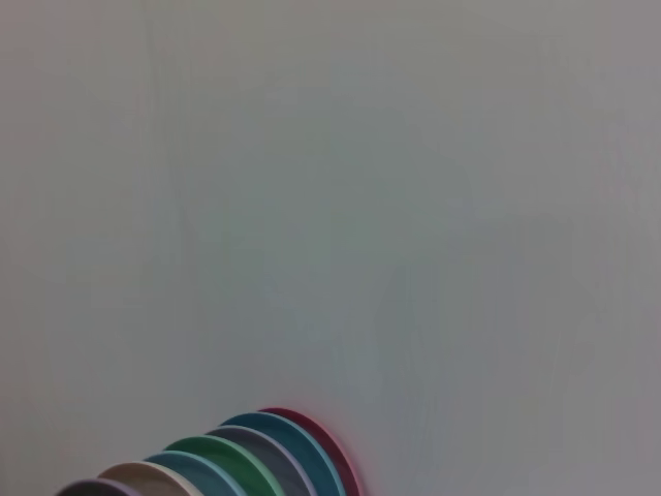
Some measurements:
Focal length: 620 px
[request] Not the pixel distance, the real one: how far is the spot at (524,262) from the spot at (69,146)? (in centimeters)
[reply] Approximately 52.0 cm.
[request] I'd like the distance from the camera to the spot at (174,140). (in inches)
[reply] Approximately 25.1 in.
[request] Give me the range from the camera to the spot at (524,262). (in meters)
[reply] It's roughly 0.476 m from the lens.
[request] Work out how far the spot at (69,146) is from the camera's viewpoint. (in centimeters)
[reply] It's about 71.4 cm away.
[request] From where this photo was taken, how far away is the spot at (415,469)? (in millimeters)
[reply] Roughly 542 mm from the viewpoint.
